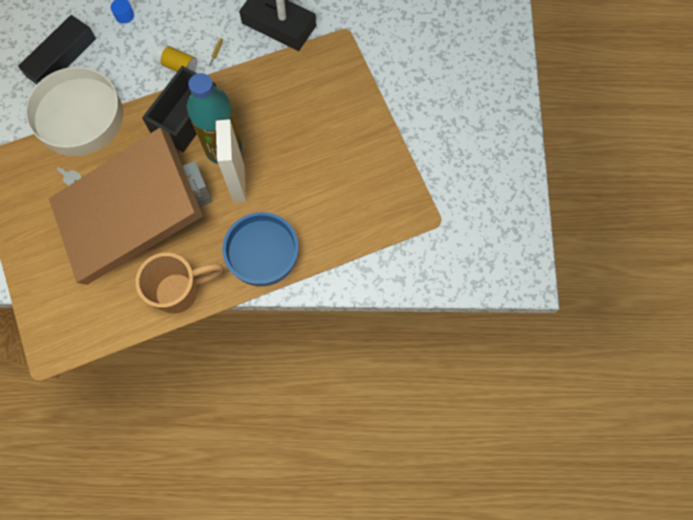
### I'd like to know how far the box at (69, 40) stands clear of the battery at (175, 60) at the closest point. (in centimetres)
11.2 centimeters.

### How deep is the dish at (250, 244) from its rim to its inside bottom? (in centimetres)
1.8 centimeters.

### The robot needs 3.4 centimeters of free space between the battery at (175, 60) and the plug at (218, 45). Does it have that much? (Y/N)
N.

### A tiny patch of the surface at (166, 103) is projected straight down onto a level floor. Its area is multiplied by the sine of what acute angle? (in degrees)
0 degrees.

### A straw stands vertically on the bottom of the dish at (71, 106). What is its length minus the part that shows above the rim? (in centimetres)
2.6 centimeters.

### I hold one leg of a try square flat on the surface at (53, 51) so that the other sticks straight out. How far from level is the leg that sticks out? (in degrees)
90 degrees.

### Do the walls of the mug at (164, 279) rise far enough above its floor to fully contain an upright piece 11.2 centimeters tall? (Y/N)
N.

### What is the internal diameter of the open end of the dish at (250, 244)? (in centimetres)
9.8 centimeters.

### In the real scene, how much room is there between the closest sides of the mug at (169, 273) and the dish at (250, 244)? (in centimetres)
0.8 centimeters.

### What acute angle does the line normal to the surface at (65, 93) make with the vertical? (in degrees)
0 degrees.

